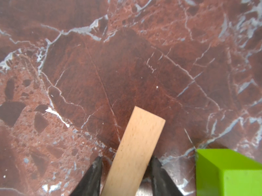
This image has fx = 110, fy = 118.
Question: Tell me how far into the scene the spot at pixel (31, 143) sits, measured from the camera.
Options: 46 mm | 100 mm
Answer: 100 mm

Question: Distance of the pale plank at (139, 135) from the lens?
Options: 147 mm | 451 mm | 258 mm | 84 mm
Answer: 84 mm

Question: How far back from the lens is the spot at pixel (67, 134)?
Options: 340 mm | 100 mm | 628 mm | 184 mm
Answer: 100 mm

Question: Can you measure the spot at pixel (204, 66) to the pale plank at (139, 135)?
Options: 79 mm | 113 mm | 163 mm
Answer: 79 mm

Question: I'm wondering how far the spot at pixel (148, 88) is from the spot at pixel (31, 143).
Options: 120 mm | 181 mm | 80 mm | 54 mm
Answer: 120 mm

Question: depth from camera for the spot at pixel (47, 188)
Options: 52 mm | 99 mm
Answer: 99 mm

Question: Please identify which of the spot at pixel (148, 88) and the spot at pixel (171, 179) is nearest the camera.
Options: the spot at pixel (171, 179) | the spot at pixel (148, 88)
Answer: the spot at pixel (171, 179)

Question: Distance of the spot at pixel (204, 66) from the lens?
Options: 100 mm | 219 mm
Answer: 100 mm

